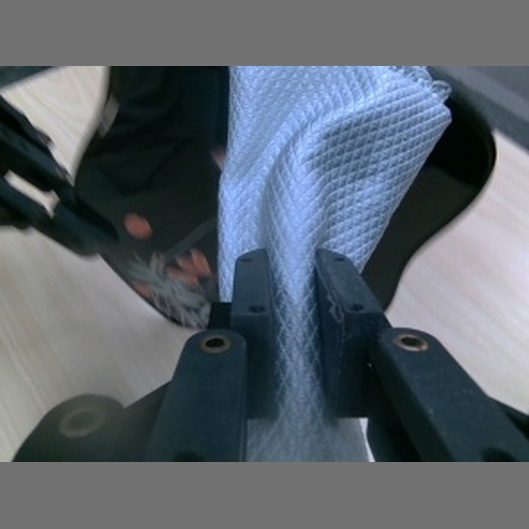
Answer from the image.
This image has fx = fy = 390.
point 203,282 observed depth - 255 millimeters
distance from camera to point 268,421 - 82 millimeters
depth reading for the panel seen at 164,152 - 182 millimeters
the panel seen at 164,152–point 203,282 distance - 97 millimeters
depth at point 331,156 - 95 millimeters
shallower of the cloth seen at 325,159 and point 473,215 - the cloth seen at 325,159
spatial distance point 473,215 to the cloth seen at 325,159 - 348 millimeters
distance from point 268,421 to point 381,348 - 31 millimeters
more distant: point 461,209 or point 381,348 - point 461,209
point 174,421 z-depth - 52 millimeters
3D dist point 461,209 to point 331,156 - 106 millimeters
